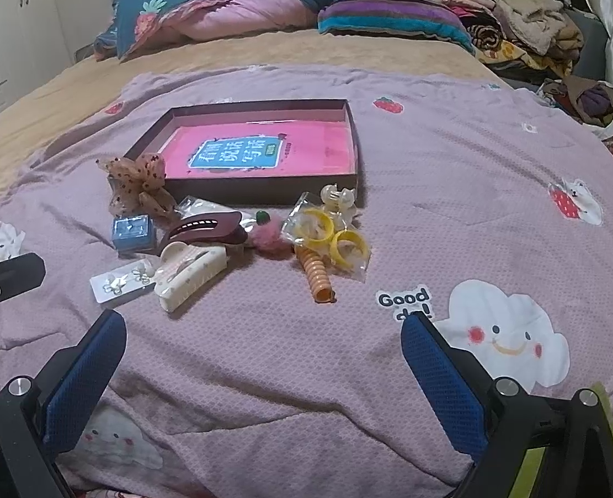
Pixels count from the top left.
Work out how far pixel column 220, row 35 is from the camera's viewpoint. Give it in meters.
Roughly 1.18 m.
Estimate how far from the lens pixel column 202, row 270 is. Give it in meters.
Roughly 0.28 m.
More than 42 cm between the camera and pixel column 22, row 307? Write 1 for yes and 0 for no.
0
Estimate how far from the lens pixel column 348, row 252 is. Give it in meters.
Roughly 0.31 m.
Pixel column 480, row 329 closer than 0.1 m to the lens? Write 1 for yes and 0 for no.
0
